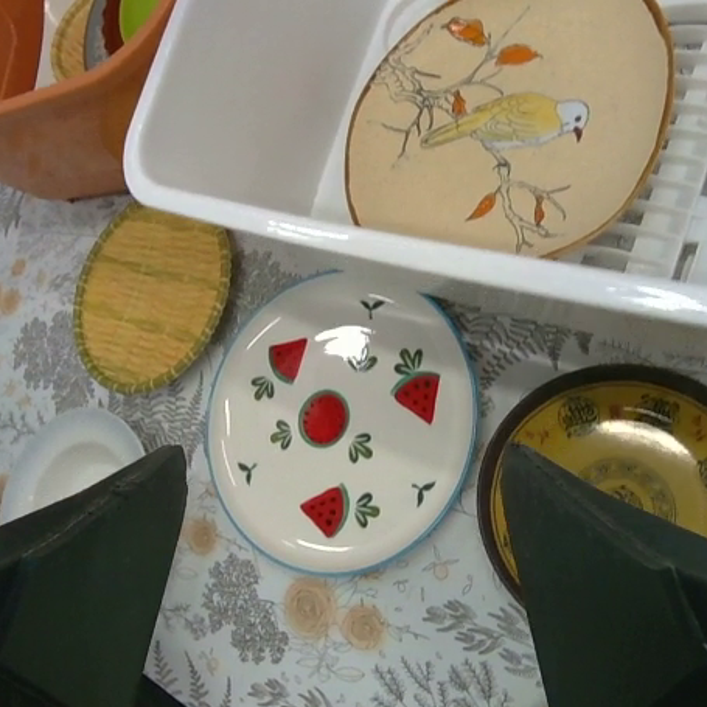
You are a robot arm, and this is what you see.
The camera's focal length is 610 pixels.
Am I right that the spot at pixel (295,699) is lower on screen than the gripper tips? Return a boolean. True.
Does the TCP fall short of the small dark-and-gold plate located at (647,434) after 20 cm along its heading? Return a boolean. false
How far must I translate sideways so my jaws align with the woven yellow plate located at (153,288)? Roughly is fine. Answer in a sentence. My estimate is 17 cm to the left.
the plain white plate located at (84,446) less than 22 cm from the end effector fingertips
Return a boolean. false
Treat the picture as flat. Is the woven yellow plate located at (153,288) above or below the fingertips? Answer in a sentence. In the picture, the woven yellow plate located at (153,288) is above the fingertips.
